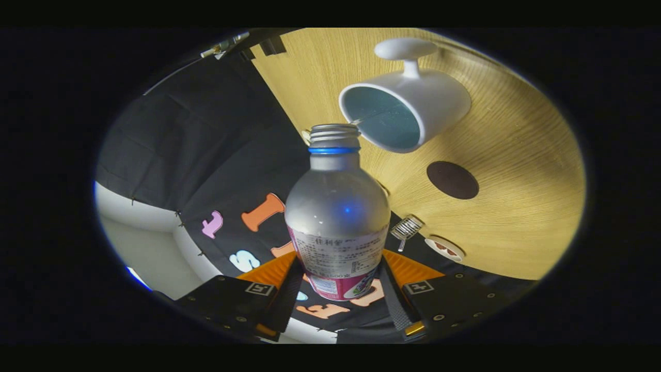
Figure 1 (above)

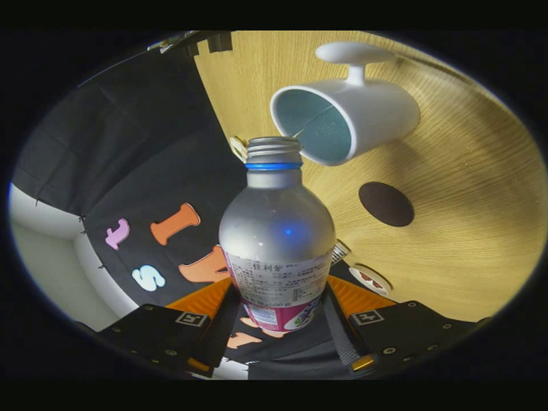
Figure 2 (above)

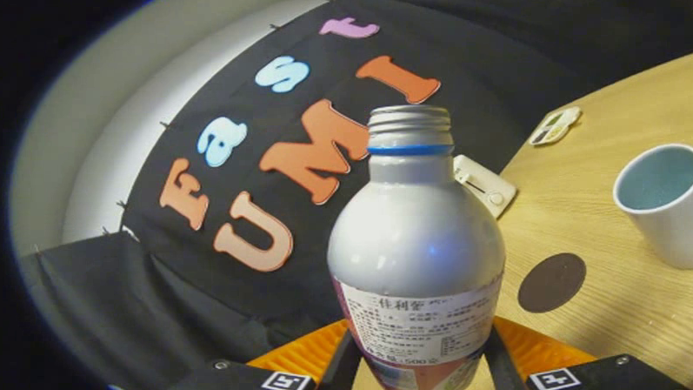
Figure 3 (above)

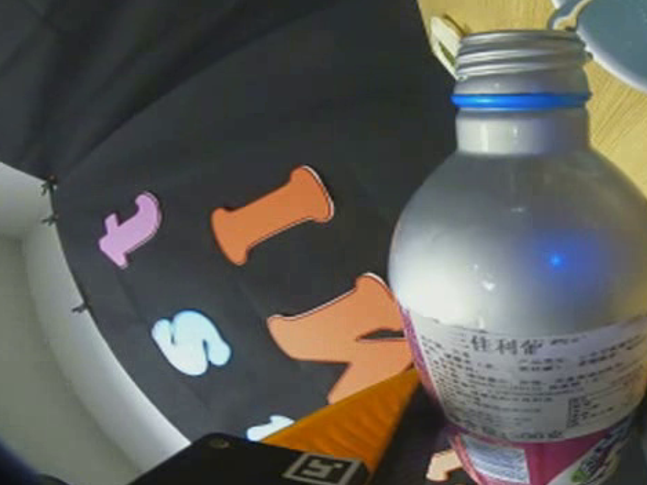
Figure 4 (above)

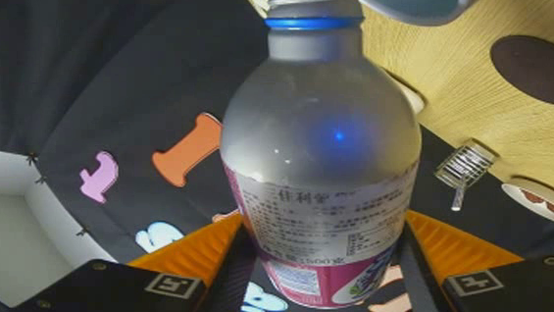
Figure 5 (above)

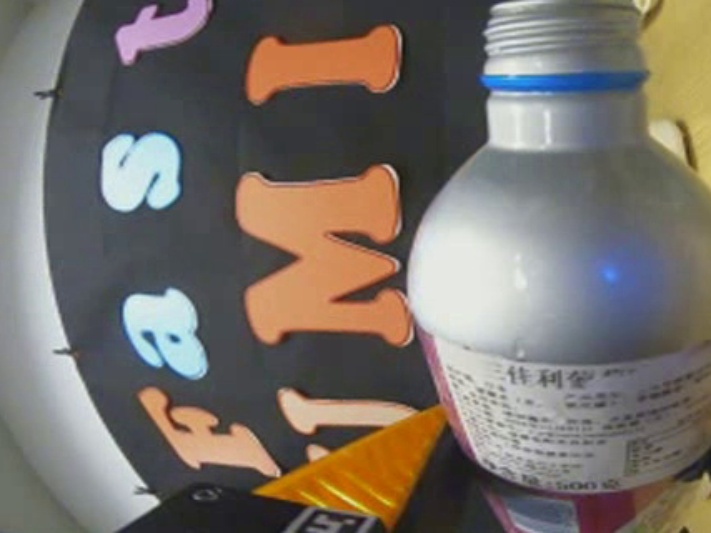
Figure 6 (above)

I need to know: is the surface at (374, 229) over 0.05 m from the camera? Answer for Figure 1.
yes
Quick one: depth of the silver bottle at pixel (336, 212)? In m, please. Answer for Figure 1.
Estimated at 0.076 m.
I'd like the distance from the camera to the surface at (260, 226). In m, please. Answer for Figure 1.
Roughly 0.692 m from the viewpoint.
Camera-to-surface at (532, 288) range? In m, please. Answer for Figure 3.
0.224 m from the camera.
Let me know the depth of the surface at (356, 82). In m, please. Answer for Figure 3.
Looks like 0.735 m.
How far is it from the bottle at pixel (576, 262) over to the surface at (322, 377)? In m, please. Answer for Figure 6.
Around 0.743 m, point to point.
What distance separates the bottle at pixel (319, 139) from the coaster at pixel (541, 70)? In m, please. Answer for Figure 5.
roughly 0.188 m
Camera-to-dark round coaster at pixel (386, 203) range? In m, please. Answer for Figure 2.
Its depth is about 0.188 m.
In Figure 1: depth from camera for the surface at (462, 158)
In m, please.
Depth: 0.139 m.
